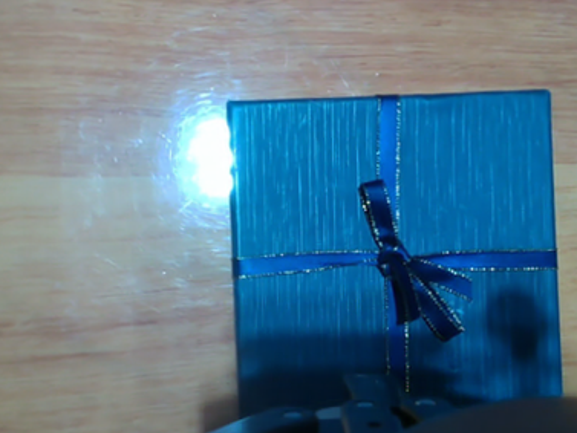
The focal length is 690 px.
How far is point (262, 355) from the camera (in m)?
0.315
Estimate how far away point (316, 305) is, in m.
0.316
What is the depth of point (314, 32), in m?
0.397
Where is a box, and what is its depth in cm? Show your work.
Position in the image: (450, 150)
Edges: (234, 258), (554, 245)
Apparent size = sqrt((554 - 234)**2 + (258 - 245)**2) = 320 px
Actual size ~ 14.7 cm
Depth = focal length * actual size / apparent size = 690 * 14.7 / 320 = 31.7 cm
